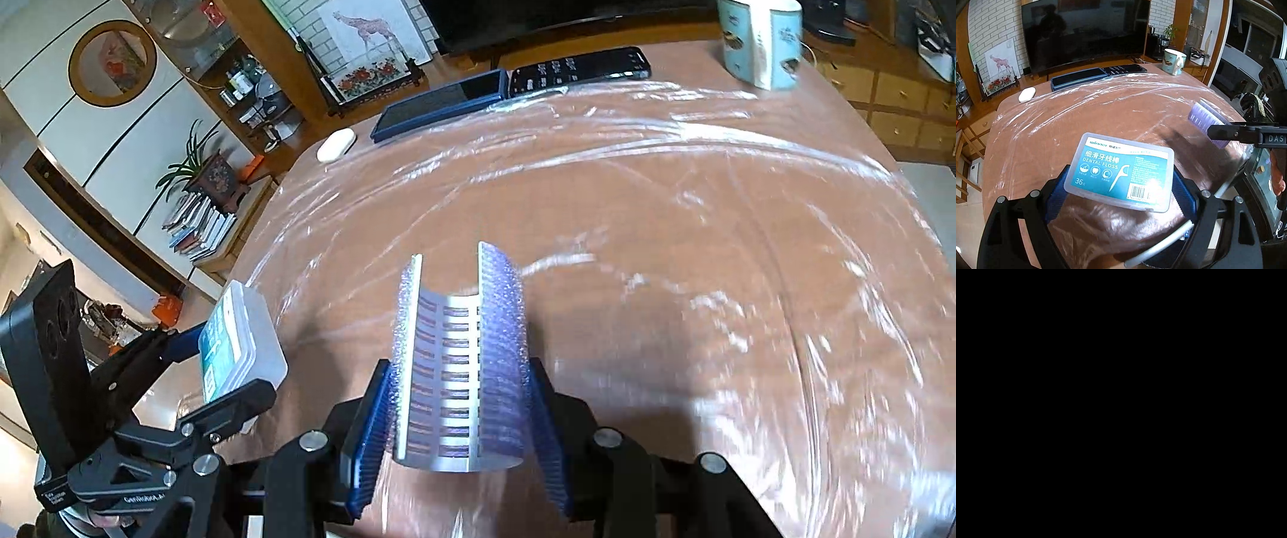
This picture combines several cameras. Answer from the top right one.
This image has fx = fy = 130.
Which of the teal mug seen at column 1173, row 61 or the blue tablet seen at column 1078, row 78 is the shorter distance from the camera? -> The blue tablet is the nearer one.
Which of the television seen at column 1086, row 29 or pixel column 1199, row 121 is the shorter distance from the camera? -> Pixel column 1199, row 121 is the nearer one.
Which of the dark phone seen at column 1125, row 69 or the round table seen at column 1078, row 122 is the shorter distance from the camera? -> The round table is the nearer one.
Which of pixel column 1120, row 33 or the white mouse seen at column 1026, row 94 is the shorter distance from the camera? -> The white mouse seen at column 1026, row 94 is the nearer one.
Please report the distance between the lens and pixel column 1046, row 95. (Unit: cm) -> 28.6 cm.
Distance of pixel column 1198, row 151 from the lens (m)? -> 0.210 m or so.
